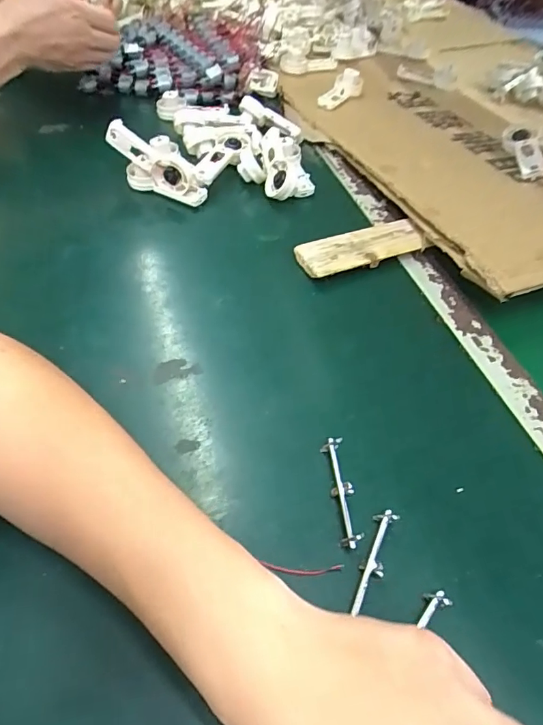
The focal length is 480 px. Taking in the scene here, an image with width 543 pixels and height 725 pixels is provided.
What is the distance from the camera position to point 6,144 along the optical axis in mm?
617

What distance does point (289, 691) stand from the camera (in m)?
0.19

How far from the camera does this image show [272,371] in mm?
384

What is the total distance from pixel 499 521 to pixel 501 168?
1.374 feet

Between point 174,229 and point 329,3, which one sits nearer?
point 174,229

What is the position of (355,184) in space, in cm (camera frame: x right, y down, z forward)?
(9.6, -20.4, 55.1)

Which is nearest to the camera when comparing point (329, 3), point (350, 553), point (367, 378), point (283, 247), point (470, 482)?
point (350, 553)

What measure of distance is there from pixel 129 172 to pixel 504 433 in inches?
17.60

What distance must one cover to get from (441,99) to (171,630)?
28.68 inches

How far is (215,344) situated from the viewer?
1.293 ft

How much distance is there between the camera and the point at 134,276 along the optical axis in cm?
43.8

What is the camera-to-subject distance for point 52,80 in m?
0.67

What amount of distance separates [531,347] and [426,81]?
1.543 ft

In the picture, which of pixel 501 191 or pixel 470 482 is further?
pixel 501 191

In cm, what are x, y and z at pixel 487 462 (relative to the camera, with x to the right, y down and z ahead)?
(15.2, 7.1, 33.8)

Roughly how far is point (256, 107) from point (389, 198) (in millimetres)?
215

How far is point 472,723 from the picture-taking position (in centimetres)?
18.0

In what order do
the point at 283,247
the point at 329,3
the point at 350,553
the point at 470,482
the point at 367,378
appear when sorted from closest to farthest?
the point at 350,553, the point at 470,482, the point at 367,378, the point at 283,247, the point at 329,3

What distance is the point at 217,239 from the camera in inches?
18.86

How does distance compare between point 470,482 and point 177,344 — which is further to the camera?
point 177,344

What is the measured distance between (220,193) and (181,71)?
0.25 metres

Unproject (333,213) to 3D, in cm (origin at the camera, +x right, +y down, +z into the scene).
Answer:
(6.6, -15.9, 51.2)

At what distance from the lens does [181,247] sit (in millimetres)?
463
